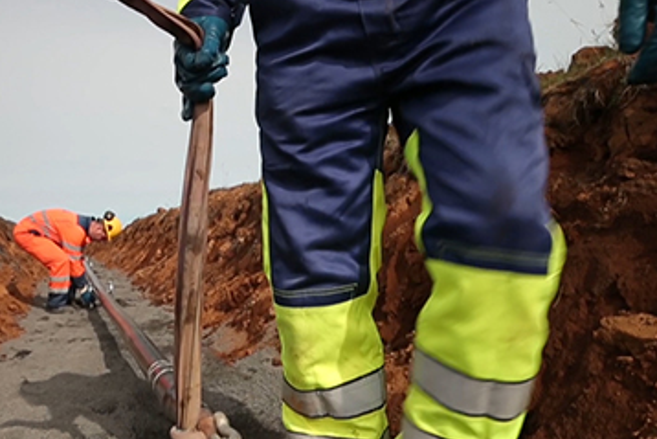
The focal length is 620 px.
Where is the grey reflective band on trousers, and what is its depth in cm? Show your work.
Position in the image: (470, 390)
Endpoints: (413, 373), (525, 406)
Size in pixels = √((525 − 413)² + (406 − 373)²) = 117 px
Actual size ≈ 19.4 cm
Distance from the camera = focal length × actual size / size in pixels = 620 × 19.4 / 117 = 102.8 cm
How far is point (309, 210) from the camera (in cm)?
121.5
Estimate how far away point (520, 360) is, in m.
1.02
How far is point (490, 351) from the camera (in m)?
1.01
